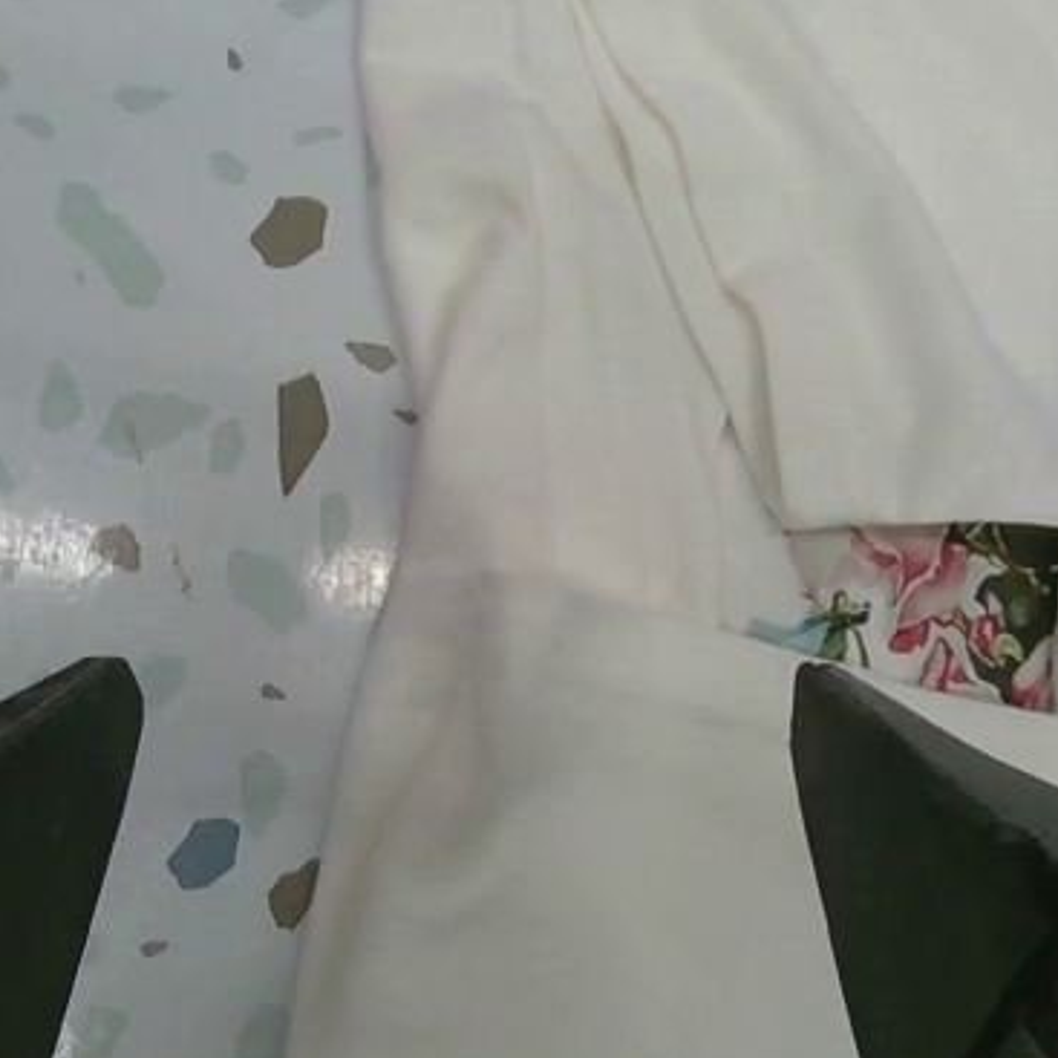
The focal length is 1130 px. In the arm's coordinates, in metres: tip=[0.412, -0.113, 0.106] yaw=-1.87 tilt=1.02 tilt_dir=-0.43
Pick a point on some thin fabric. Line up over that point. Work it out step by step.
Thin fabric: at (886, 171)
Going straight down, the gripper lands at: (387, 691)
Offset right in the image ≈ 0.126 m
Offset up in the image ≈ 0.131 m
Image right, in the arm's axes = (cos(yaw), sin(yaw)) = (cos(-1.87), sin(-1.87)) = (-0.295, -0.956)
Image up, in the arm's axes = (-sin(yaw), cos(yaw)) = (0.956, -0.295)
Move = offset right × image right + offset up × image up = 0.126 × (-0.295, -0.956) + 0.131 × (0.956, -0.295) = (0.088, -0.159) m
Goal = tip + move = (0.412, -0.113) + (0.088, -0.159) = (0.500, -0.272) m
Distance to move = √(0.088² + (-0.159)²) = 0.182 m
Lined up before the move (within 0.02 m)? 0.182 ≥ 0.02, so no
